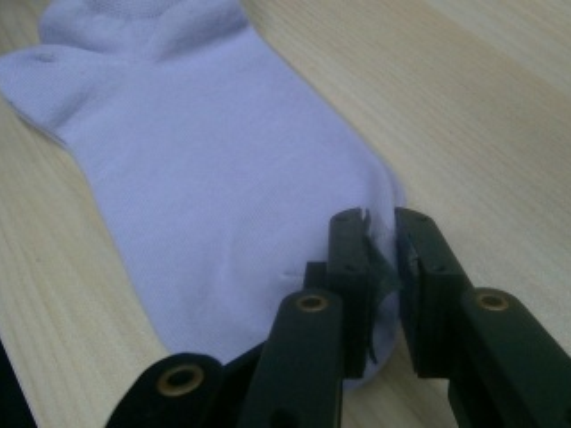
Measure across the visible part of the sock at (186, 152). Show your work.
True span ≈ 7.9 cm
Edges: (99, 209), (300, 79)
Span in the image = √((300 - 99)² + (209 - 79)²) = 239 px
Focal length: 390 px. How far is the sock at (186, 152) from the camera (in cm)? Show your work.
Distance from the camera = focal length · true span / span in the image = 390 · 7.9 / 239 = 12.9 cm
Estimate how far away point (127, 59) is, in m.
0.150
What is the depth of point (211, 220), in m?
0.109
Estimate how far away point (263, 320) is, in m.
0.094
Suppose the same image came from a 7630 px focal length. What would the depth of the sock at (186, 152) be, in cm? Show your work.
Distance from the camera = focal length · true span / span in the image = 7630 · 7.9 / 239 = 252.2 cm
